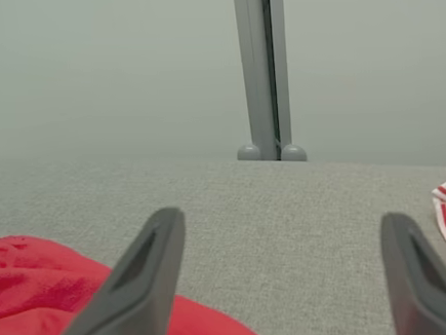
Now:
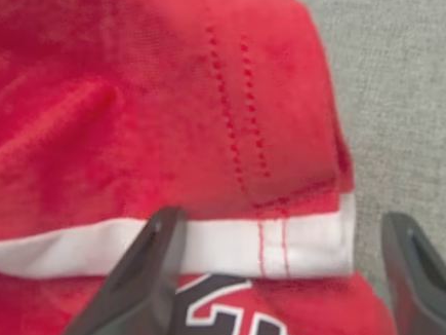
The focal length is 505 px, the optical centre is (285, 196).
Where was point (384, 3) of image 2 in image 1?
[328, 234]
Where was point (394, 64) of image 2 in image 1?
[337, 264]
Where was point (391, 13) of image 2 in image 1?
[332, 239]
